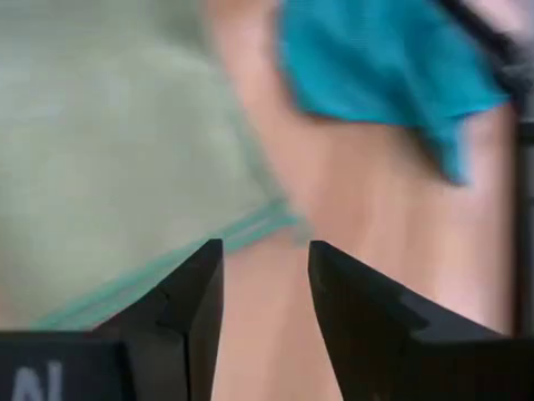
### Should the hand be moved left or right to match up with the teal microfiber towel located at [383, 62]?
Pretty sure it's right.

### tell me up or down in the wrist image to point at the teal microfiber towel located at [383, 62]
Up, as the camera sees it.

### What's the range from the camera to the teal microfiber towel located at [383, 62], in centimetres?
It's 33.3 centimeters away.

